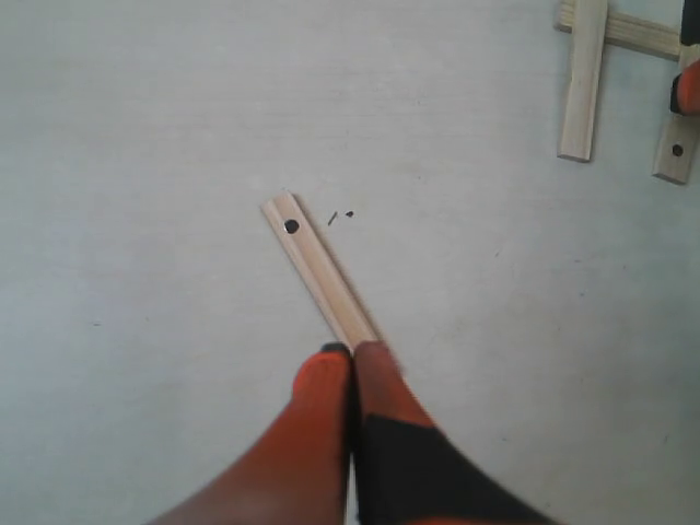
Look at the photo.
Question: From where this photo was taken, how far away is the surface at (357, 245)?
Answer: About 291 mm.

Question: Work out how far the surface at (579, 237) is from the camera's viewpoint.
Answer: About 313 mm.

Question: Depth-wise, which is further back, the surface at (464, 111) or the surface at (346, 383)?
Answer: The surface at (464, 111).

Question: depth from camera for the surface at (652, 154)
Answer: About 333 mm.

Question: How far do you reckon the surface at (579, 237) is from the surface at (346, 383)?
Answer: About 256 mm.

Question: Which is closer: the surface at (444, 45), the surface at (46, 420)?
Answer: The surface at (46, 420).

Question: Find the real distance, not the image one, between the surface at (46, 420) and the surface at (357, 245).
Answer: About 169 mm.

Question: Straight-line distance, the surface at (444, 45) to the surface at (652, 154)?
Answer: About 144 mm.

